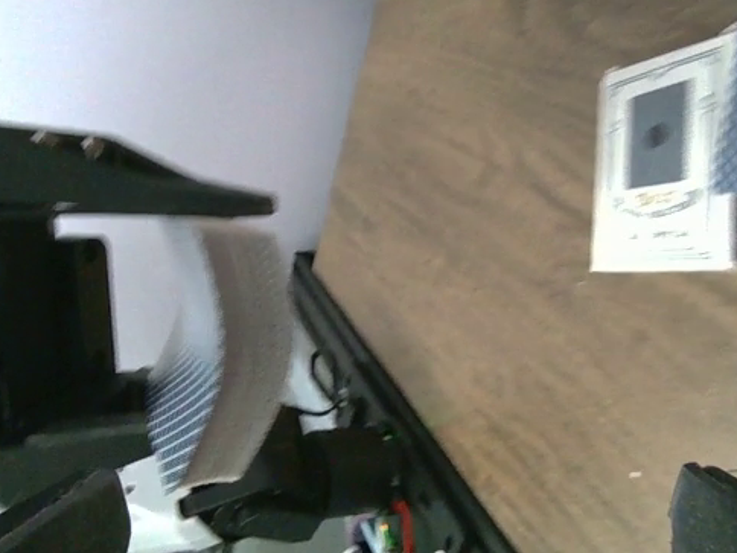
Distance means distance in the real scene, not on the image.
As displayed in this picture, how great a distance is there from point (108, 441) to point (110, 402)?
0.112 ft

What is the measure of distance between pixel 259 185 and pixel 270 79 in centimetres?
10.8

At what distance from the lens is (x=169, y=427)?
14.9 cm

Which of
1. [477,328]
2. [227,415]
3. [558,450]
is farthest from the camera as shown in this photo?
[477,328]

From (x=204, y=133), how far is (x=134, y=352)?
25.7 centimetres

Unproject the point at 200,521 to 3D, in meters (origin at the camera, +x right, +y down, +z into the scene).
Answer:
(-0.101, 0.147, 0.355)

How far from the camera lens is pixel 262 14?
560 mm

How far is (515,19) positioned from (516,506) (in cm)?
28.7

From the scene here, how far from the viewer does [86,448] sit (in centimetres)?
16.5

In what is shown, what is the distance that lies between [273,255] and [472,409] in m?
0.273

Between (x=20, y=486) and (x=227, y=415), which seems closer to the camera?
(x=227, y=415)

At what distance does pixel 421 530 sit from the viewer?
0.400m

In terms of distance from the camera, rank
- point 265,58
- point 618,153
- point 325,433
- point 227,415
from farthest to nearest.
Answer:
point 265,58 → point 325,433 → point 618,153 → point 227,415

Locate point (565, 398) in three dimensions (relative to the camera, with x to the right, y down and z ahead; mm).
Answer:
(102, 63, 303)

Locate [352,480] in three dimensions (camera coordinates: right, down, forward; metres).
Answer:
(-0.011, 0.140, 0.404)

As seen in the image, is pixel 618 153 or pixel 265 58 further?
pixel 265 58

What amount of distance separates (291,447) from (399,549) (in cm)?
11.9

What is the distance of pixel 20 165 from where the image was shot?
0.497ft

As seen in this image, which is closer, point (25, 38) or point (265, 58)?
point (25, 38)

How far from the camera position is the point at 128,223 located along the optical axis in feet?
1.967

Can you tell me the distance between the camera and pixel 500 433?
1.140ft

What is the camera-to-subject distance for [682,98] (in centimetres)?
23.1

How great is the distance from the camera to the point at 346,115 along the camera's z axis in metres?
0.638
